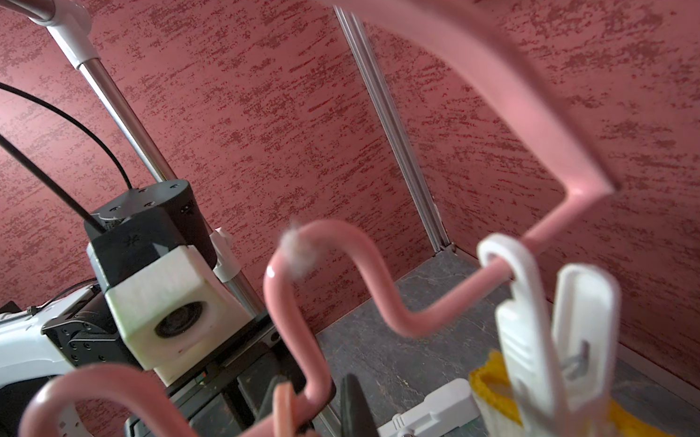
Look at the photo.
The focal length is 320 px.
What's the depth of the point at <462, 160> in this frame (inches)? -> Around 24.1 inches.
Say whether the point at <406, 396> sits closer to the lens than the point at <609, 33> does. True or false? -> false
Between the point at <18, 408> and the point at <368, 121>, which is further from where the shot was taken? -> It's the point at <368, 121>.
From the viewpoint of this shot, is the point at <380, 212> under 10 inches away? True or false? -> false
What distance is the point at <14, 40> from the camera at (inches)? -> 20.2 inches, roughly.
